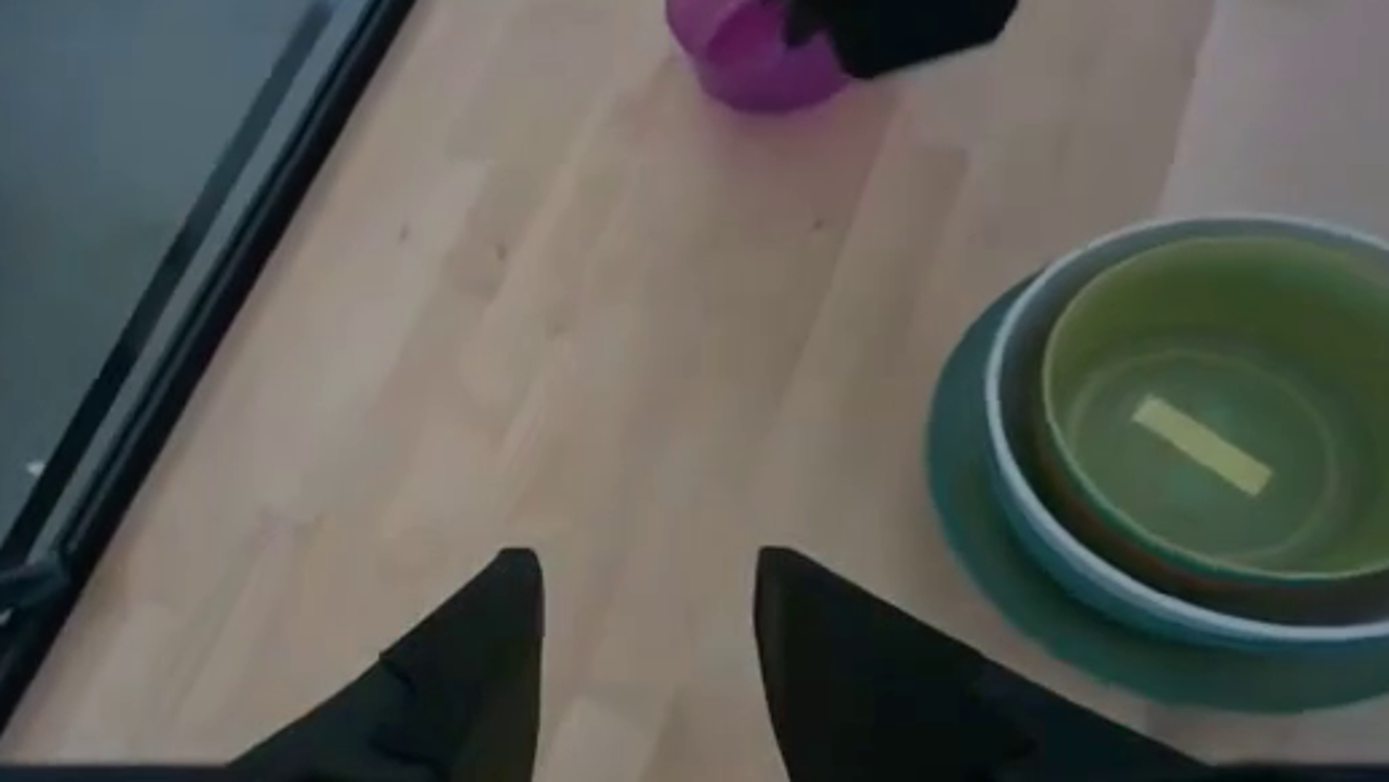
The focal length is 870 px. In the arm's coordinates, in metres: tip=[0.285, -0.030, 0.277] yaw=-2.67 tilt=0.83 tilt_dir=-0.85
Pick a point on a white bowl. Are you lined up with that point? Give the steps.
White bowl: at (1100, 581)
Going straight down, the gripper lands at: (783, 776)
Offset right in the picture ~ 0.107 m
Offset up in the picture ~ 0.047 m
Picture right, in the arm's axes = (cos(yaw), sin(yaw)) = (cos(-2.67), sin(-2.67)) = (-0.891, -0.454)
Picture up, in the arm's axes = (-sin(yaw), cos(yaw)) = (0.454, -0.891)
Move = offset right * picture right + offset up * picture up = 0.107 * (-0.891, -0.454) + 0.047 * (0.454, -0.891) = (-0.074, -0.090) m
New position = tip + move = (0.285, -0.030) + (-0.074, -0.090) = (0.211, -0.120) m
Length of the move = sqrt((-0.074)**2 + (-0.090)**2) = 0.117 m
Lined up (within 0.02 m)? 0.117 >= 0.02, so no
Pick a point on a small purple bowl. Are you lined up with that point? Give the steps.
Small purple bowl: at (761, 73)
Going straight down, the gripper lands at: (783, 776)
Offset right in the picture ~ 0.026 m (as if seen from straight overhead; perspective puts the point's pixel left of the landing spot)
Offset up in the picture ~ 0.357 m
Picture right, in the arm's axes = (cos(yaw), sin(yaw)) = (cos(-2.67), sin(-2.67)) = (-0.891, -0.454)
Picture up, in the arm's axes = (-sin(yaw), cos(yaw)) = (0.454, -0.891)
Move = offset right * picture right + offset up * picture up = 0.026 * (-0.891, -0.454) + 0.357 * (0.454, -0.891) = (0.139, -0.330) m
New position = tip + move = (0.285, -0.030) + (0.139, -0.330) = (0.424, -0.360) m
Length of the move = sqrt(0.139**2 + (-0.330)**2) = 0.358 m
Lined up (within 0.02 m)? 0.358 >= 0.02, so no
